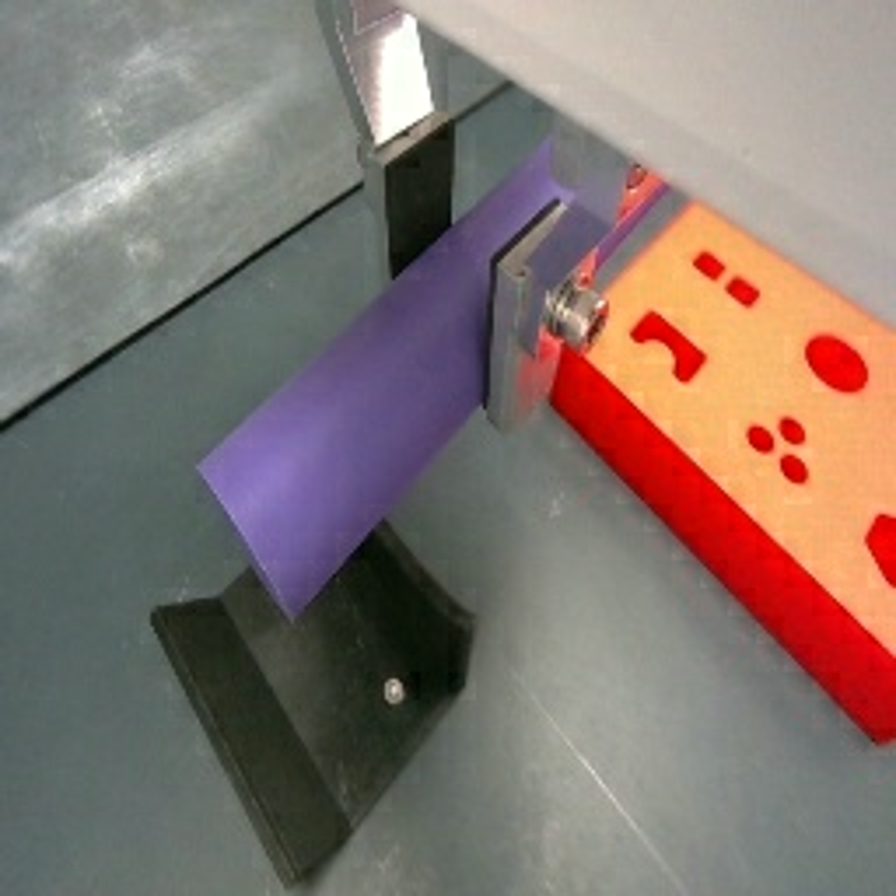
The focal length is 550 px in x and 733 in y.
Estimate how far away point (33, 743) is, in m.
0.274
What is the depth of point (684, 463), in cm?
30.2
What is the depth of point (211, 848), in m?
0.256
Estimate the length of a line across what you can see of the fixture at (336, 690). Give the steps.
Physical size ≈ 12.1 cm
Opposite edges: (218, 751), (470, 622)
Apparent size = √((470 - 218)² + (751 - 622)²) = 283 px
